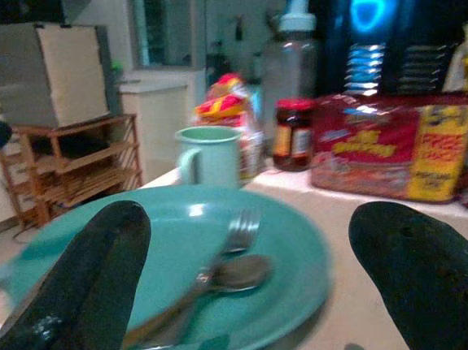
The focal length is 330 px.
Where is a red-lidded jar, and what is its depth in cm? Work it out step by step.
Position in the image: (290, 153)
Opposite edges: (291, 171), (296, 98)
Apparent size = √((296 - 291)² + (171 - 98)²) = 73 px
True size ≈ 10.9 cm
Distance = focal length · true size / apparent size = 330 · 10.9 / 73 = 49.3 cm
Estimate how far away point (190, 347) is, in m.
0.175
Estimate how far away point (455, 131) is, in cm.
36.1
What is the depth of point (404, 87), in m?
0.539
